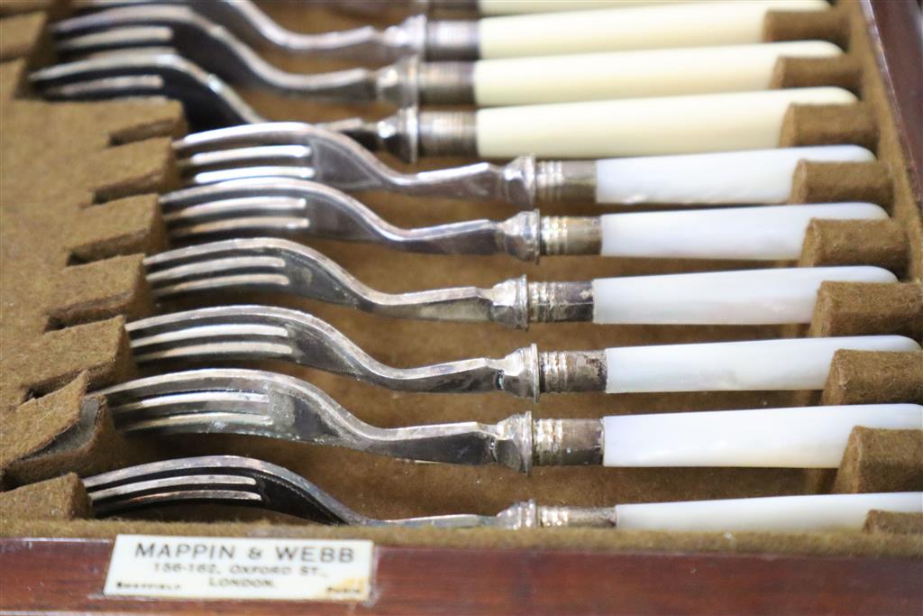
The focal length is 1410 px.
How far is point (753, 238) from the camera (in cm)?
27.8
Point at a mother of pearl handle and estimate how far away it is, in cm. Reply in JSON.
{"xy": [646, 124], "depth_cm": 29.4}
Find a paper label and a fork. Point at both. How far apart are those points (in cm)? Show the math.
Paper label: pixel (240, 568), depth ≈ 23.6 cm
Fork: pixel (468, 126), depth ≈ 30.1 cm
Difference in the image plane ≈ 9.1 cm
Depth difference = 30.1 - 23.6 = 6.5 cm
Straight-line distance = √(difference in the image plane² + depth difference²) = √(9.1² + 6.5²) = 11.2 cm
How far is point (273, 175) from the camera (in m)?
0.301
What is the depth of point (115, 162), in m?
0.300
